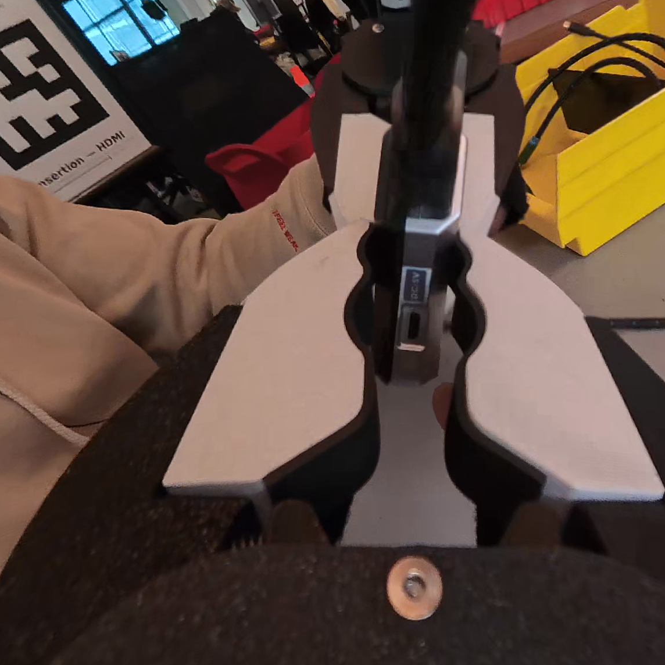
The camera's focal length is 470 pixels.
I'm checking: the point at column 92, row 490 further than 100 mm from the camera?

no

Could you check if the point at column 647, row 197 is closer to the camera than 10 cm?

no

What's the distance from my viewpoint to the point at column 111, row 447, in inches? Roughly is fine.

Depth: 3 in.

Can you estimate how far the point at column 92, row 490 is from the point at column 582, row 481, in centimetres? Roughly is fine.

Approximately 7 cm.

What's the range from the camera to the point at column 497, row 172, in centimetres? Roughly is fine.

17 cm or so.

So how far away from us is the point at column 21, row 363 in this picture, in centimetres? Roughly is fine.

Roughly 39 cm from the viewpoint.

